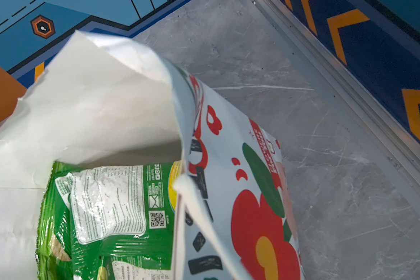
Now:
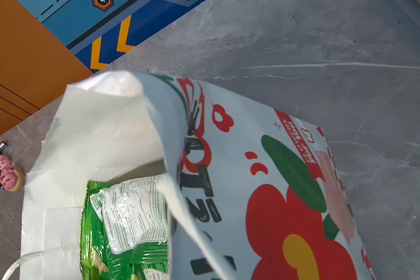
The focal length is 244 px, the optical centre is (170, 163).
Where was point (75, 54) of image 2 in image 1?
[16, 79]
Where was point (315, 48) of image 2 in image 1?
[234, 73]
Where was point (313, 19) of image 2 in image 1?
[231, 50]
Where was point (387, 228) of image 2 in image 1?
[293, 218]
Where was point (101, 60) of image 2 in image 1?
hidden
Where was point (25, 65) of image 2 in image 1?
out of view
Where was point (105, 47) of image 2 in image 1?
hidden
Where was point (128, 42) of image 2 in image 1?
hidden
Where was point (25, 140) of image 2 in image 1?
out of view
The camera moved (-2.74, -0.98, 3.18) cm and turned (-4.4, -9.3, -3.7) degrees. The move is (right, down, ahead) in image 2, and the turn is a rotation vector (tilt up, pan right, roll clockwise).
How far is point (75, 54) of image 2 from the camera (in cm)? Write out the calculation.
Match in image 1: (16, 79)
Lens distortion: small, but non-square pixels can throw off triangulation
Estimated depth ≈ 58.2 cm
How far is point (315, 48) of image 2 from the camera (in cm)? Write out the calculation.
Match in image 1: (234, 73)
Lens distortion: small, but non-square pixels can throw off triangulation
Estimated depth ≈ 36.9 cm
